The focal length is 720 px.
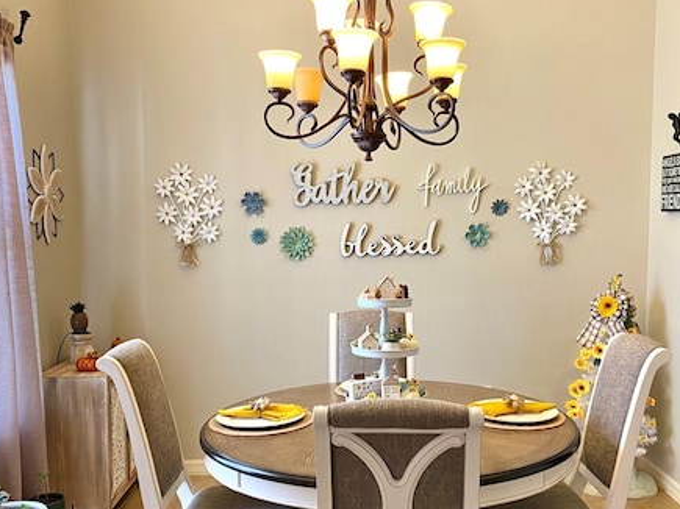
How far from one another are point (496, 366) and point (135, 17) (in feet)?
8.99

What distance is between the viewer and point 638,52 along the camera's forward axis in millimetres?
3953

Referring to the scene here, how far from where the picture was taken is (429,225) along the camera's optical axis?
3980mm

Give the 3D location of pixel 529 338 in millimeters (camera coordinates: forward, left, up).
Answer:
(4005, -1060, -469)

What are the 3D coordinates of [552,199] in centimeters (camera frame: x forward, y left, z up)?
(397, -117, 30)

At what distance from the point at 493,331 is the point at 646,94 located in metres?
1.55

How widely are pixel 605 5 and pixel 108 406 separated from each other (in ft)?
10.8

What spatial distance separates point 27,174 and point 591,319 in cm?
291

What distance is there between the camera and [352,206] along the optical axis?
3.99 m

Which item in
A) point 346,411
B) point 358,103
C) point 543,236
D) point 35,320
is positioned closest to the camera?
point 346,411

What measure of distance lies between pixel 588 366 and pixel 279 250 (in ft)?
5.81

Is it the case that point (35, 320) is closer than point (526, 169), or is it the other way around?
point (35, 320)

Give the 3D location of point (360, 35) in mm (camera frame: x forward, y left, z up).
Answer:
(2224, -63, 664)

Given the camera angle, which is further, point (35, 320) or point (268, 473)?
point (35, 320)

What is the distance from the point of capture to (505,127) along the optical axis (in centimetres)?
397

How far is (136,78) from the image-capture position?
400cm

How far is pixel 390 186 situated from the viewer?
3.98 meters

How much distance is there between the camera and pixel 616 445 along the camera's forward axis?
2.43 meters

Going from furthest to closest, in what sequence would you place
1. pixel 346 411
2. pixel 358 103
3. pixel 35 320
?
pixel 35 320 → pixel 358 103 → pixel 346 411

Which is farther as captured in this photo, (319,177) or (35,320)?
(319,177)

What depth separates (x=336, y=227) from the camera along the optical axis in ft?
13.1

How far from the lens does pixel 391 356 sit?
97.6 inches

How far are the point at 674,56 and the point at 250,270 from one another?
8.24 feet
